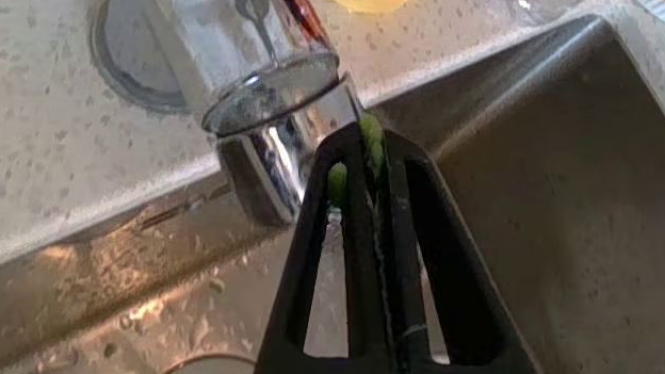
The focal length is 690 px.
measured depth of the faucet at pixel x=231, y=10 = 186 millimeters.
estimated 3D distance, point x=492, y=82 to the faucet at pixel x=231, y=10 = 277 millimeters.
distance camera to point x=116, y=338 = 423 millimeters.
